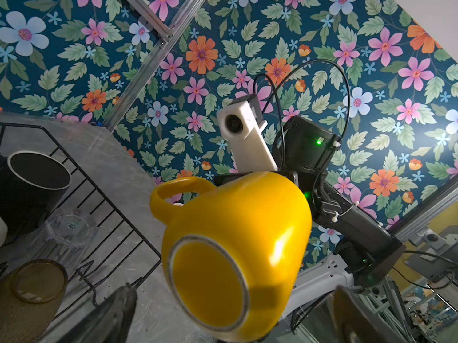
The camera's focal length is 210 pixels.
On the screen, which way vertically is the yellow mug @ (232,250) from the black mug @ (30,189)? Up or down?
down
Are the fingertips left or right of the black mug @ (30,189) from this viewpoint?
right
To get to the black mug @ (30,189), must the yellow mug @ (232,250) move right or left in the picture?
left
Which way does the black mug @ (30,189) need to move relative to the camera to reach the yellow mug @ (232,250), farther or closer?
closer
